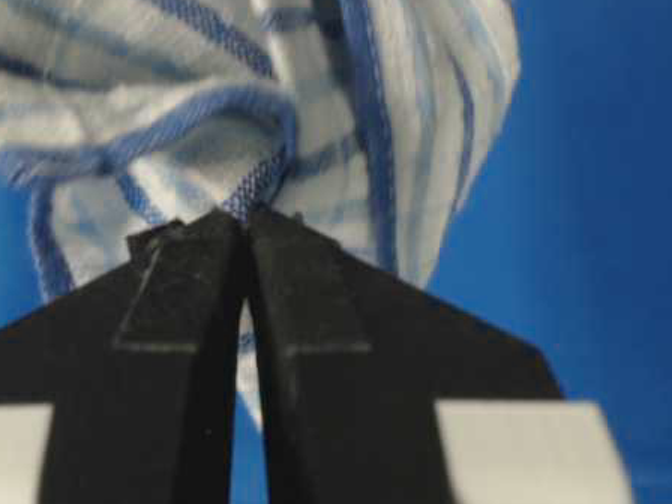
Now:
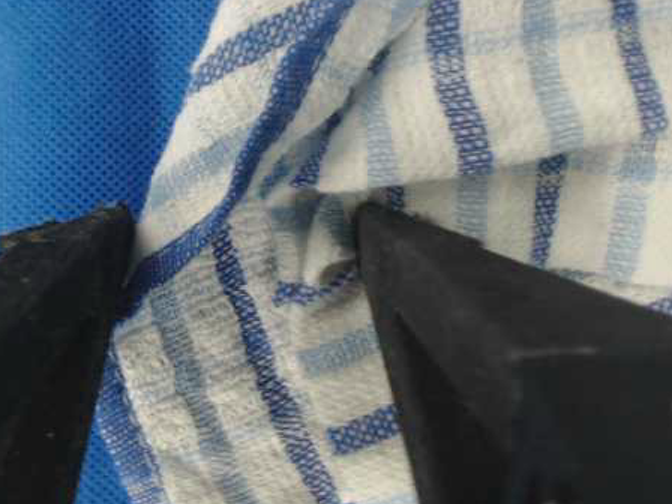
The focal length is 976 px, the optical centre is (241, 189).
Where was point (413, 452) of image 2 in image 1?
on the gripper
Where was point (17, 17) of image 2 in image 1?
out of view
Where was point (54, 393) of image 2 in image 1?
on the gripper
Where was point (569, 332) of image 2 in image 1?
on the gripper
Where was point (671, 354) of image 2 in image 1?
on the gripper
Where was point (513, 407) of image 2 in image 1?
on the gripper
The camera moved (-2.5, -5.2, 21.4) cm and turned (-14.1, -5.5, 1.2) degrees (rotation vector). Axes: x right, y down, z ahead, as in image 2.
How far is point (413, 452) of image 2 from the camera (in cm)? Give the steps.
Match in image 1: it moves with the camera, so can't triangulate
Estimated depth ≈ 12.8 cm
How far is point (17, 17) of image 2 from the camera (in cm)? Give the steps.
Match in image 1: out of view, so can't triangulate
Estimated depth ≈ 18.3 cm
